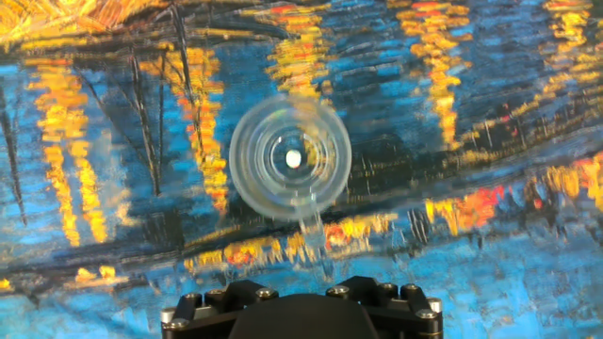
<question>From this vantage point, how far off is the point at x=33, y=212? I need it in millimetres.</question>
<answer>I'd say 449 mm.</answer>
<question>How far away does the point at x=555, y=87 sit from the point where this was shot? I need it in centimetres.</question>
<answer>Its depth is about 44.3 cm.</answer>
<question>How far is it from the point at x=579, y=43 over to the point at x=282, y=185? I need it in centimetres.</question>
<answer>It's about 34.2 cm.</answer>
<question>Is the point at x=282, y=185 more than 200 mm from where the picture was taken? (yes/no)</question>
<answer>yes</answer>
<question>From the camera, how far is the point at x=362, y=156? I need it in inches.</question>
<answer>I'd estimate 17.5 in.</answer>
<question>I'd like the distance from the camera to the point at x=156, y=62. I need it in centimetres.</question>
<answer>It's 44.3 cm away.</answer>
